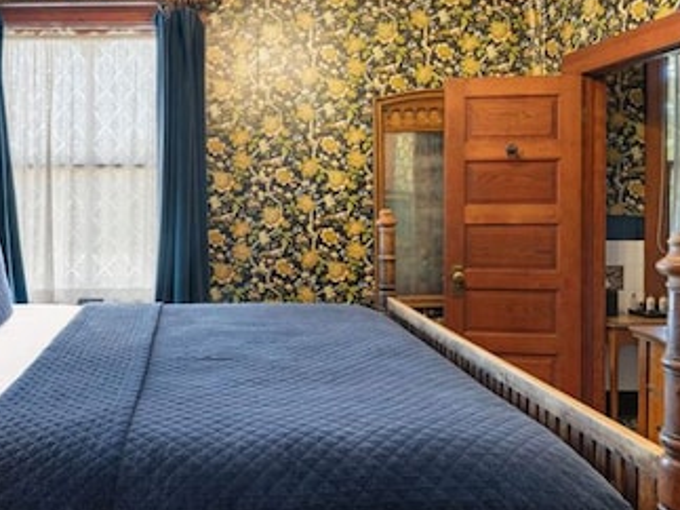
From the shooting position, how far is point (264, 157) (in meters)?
3.33

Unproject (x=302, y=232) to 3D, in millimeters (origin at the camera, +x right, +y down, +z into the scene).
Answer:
(-226, -132, 3400)

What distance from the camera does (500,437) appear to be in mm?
1150

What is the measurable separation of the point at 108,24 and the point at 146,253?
1.27 metres

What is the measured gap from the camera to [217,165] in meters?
3.29

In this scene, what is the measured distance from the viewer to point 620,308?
12.5 ft

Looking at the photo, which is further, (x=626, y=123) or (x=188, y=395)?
(x=626, y=123)

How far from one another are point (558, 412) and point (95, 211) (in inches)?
105

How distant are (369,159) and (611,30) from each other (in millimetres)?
1313

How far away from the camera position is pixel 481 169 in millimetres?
3200

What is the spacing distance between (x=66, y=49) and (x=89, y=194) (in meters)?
0.81

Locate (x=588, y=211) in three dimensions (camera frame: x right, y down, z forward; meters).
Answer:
(1.24, -0.24, 3.28)

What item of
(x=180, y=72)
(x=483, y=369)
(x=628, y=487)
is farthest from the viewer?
(x=180, y=72)

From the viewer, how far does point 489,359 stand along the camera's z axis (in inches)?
67.0

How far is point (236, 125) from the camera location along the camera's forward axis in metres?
3.30

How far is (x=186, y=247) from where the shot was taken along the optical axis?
3.21 metres

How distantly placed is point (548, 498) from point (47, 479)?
796 mm

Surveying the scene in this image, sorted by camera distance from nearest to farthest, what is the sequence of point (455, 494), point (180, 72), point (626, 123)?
point (455, 494), point (180, 72), point (626, 123)

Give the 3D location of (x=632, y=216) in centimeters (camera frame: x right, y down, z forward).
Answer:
(167, -25, 376)

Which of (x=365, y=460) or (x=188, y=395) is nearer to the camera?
(x=365, y=460)

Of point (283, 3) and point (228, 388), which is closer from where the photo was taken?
point (228, 388)

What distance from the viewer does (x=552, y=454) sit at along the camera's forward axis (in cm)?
112

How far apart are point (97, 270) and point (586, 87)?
109 inches
